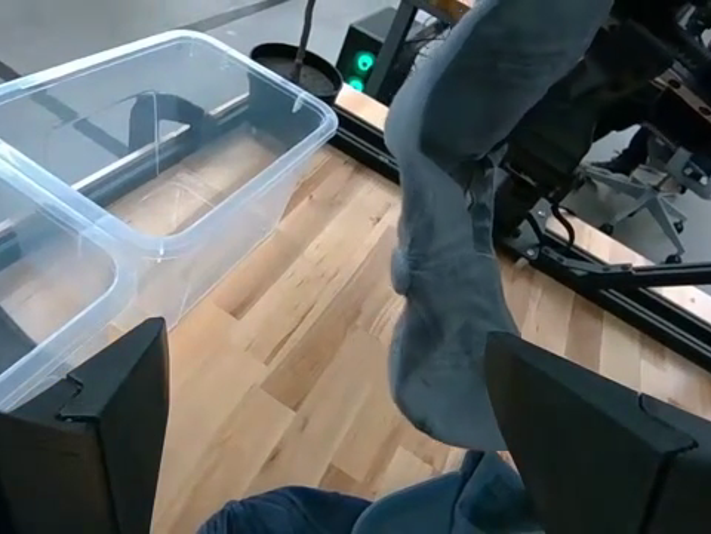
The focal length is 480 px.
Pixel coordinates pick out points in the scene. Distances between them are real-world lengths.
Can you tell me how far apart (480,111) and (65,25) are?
2.64 m

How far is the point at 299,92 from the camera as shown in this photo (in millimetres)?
470

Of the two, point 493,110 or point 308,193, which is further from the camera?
point 308,193

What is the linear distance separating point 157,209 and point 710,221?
332.9 centimetres

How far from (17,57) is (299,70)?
1910 millimetres

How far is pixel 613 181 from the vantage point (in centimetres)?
263.1

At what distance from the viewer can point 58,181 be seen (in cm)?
29.1

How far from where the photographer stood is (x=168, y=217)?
502 millimetres

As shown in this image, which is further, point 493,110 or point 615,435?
point 493,110

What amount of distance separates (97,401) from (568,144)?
0.62m

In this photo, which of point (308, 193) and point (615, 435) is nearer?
point (615, 435)

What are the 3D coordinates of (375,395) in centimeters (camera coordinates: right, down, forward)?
(1.8, 12.0, 45.1)

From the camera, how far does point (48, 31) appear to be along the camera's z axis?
6.799 feet

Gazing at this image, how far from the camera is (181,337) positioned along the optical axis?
41.9 cm

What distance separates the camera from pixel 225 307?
1.504 ft

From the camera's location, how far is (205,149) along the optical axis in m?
0.57

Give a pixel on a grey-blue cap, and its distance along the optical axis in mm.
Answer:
(459, 223), 203 mm

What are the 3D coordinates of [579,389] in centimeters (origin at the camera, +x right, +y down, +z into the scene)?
(3.5, 1.9, 7.6)

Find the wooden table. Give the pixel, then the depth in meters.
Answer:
(276, 341), 0.453 meters
